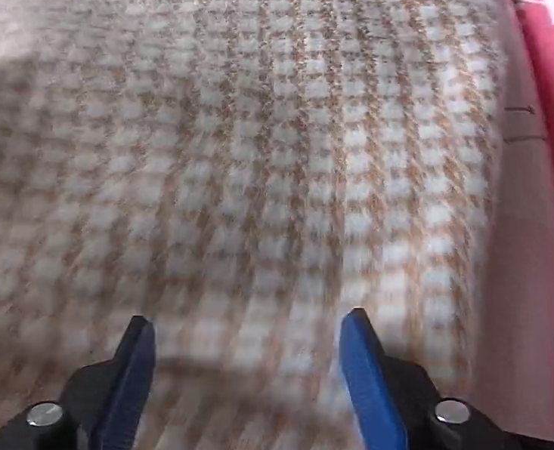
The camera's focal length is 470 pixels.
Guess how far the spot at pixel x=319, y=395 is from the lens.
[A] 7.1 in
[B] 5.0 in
B
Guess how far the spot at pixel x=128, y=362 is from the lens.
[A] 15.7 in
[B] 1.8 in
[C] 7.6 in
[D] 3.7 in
D
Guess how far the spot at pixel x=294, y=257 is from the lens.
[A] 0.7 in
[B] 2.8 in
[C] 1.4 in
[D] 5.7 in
D
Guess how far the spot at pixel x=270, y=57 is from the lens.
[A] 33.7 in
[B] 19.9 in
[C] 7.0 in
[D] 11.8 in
C
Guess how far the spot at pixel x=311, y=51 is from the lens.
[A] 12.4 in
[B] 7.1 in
B
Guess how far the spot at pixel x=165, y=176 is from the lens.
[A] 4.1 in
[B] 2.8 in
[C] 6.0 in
C
